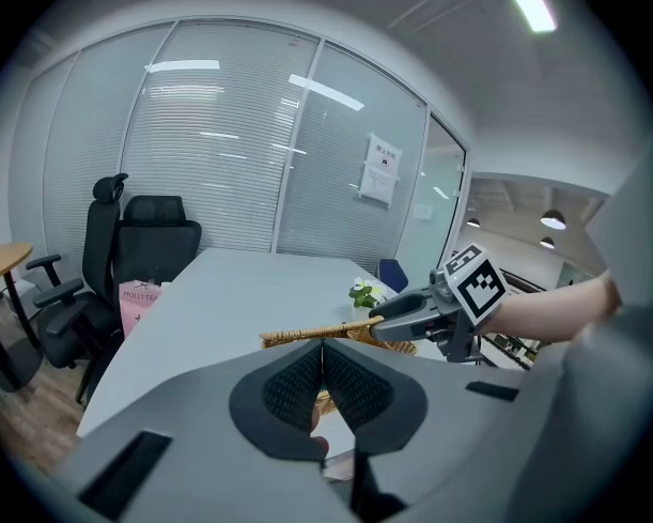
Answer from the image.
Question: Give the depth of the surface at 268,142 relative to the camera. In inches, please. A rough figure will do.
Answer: approximately 31 inches

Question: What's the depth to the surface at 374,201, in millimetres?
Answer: approximately 1176 millimetres

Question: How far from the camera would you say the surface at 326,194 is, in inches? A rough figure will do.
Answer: approximately 40 inches

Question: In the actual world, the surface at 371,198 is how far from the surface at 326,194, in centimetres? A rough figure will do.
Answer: approximately 36 centimetres

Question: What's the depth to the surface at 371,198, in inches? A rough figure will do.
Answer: approximately 46 inches

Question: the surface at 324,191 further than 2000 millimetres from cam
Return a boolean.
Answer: false

